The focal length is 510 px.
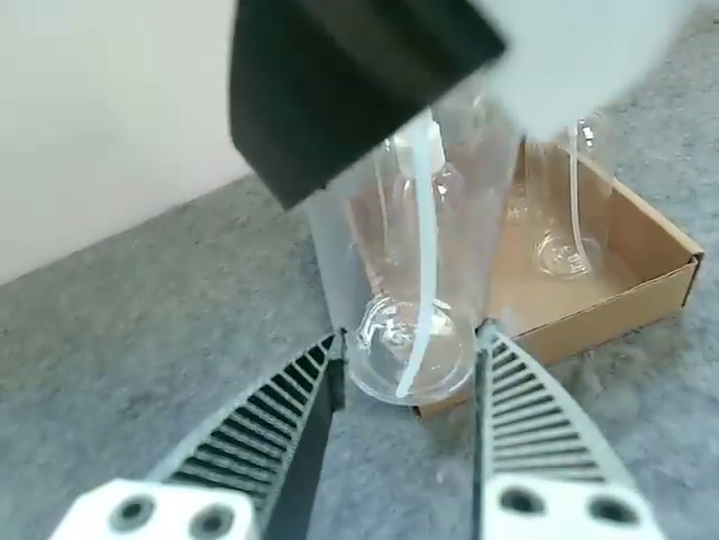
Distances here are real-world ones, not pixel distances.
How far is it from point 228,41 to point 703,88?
370mm

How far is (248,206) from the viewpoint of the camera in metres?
0.43

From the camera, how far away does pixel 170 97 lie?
1.333 ft

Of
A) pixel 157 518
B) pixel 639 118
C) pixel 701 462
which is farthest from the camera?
pixel 639 118

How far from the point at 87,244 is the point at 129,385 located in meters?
0.19

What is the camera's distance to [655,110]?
385 millimetres

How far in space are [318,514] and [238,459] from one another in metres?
0.17

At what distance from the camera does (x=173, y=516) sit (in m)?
0.07

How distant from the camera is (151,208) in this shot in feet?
1.49

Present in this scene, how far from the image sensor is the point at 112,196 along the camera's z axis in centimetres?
43.8

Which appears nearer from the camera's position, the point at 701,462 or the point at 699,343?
the point at 701,462

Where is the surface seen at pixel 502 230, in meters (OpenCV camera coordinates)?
(0.096, -0.026, 0.337)

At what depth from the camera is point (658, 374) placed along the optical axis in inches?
9.64

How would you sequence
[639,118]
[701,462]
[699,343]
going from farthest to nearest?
[639,118] → [699,343] → [701,462]

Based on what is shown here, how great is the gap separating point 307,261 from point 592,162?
0.20m

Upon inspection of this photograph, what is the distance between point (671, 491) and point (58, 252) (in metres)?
0.47

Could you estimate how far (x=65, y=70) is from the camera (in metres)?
0.37

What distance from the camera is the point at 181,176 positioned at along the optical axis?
17.58 inches

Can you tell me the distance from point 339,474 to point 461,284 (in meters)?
0.13

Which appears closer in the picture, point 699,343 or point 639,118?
point 699,343

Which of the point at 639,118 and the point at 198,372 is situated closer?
the point at 198,372

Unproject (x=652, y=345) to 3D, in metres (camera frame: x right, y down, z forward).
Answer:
(0.147, 0.038, 0.255)

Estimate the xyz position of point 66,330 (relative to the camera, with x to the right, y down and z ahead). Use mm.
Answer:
(-219, 46, 382)
